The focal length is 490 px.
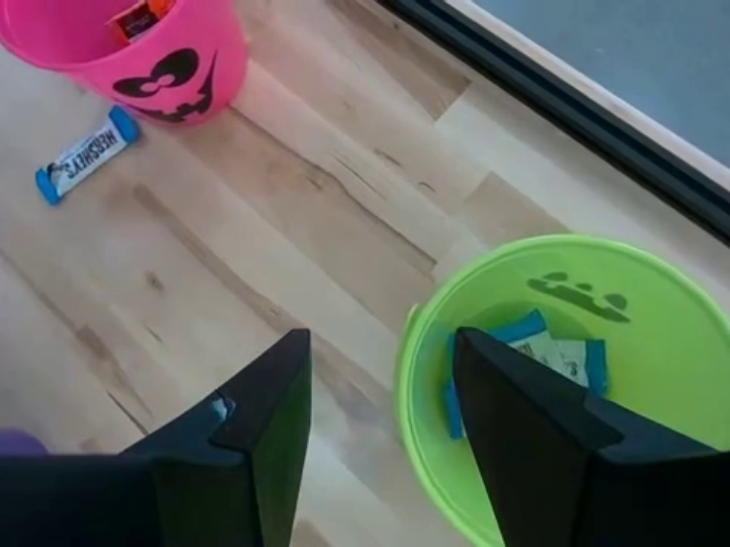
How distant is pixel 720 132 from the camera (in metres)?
1.15

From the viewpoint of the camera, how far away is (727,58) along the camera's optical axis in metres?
1.17

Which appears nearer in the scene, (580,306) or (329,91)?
(580,306)

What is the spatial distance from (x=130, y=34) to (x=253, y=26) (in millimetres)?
96

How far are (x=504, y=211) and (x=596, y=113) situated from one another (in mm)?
85

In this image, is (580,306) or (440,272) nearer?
(580,306)

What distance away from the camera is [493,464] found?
0.288 feet

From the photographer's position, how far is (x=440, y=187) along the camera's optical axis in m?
0.35

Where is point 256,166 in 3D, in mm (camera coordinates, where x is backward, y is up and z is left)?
(-375, 82, 83)

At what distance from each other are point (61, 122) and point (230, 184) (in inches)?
6.54

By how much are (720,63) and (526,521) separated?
4.797 ft

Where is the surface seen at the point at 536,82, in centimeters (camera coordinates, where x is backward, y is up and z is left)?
(-34.0, 13.1, -11.7)

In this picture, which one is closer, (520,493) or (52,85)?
(520,493)

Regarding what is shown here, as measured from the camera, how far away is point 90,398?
36.3cm

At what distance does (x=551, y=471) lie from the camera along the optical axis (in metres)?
0.07

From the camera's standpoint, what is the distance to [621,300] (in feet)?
0.85

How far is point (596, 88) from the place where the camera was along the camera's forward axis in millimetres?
344
